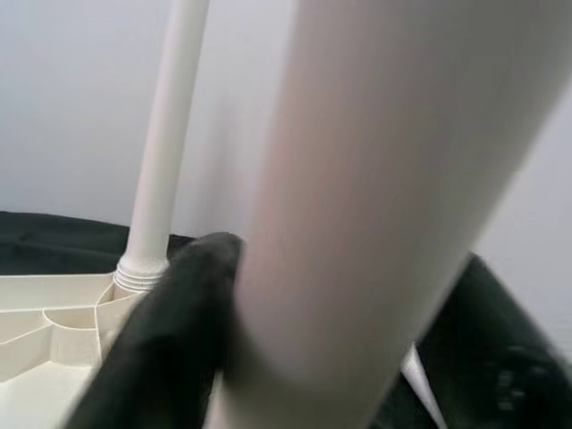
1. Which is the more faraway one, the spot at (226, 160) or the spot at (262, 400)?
spot at (226, 160)
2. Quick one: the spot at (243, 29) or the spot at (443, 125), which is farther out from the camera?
spot at (243, 29)
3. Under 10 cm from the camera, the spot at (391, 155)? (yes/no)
yes
